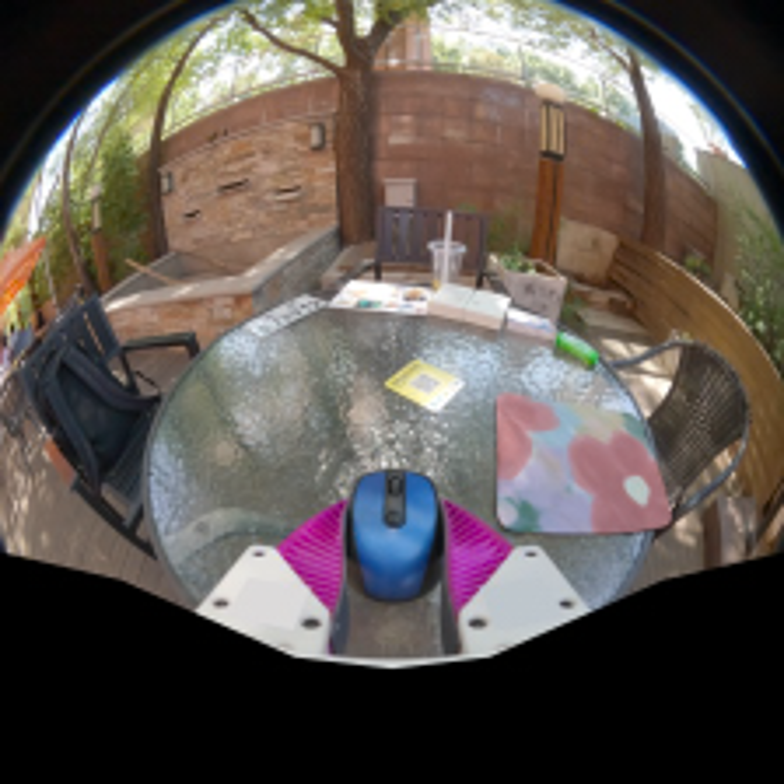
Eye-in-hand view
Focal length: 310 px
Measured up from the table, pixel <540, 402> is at 0.000 metres.
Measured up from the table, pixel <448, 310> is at 0.016 metres.
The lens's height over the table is 0.273 metres.
